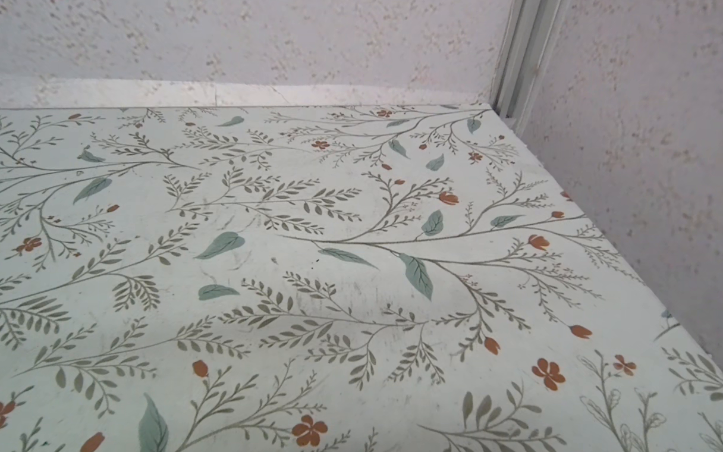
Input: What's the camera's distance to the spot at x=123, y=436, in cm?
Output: Its depth is about 17.0 cm.
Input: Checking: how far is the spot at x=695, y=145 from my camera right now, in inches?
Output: Somewhere near 11.3 in.
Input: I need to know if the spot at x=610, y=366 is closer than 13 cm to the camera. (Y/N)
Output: N
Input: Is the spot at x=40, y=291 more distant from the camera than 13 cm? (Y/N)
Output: Y
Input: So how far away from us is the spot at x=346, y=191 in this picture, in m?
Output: Around 0.318 m.
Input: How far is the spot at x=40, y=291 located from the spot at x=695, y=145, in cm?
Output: About 43.7 cm.
